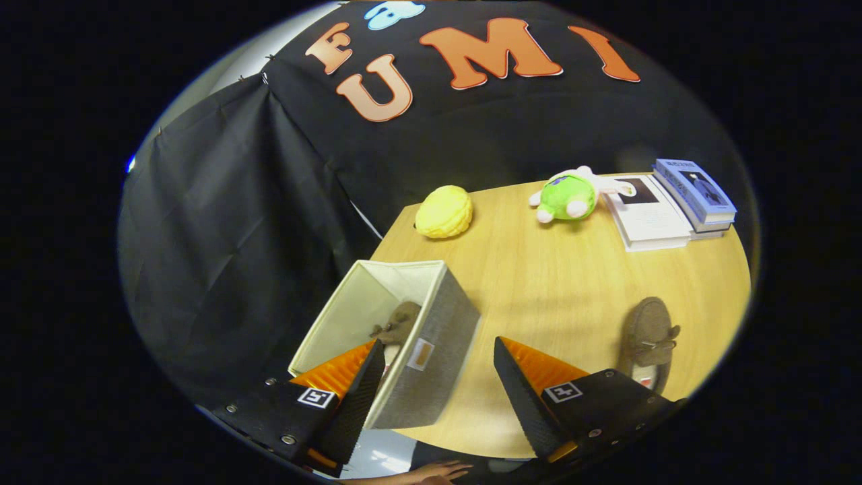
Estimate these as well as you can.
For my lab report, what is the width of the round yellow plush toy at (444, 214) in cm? Around 14.3 centimeters across.
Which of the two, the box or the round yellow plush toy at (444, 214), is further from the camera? The round yellow plush toy, it's more distant.
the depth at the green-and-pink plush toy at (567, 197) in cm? 36.7 centimeters, roughly.
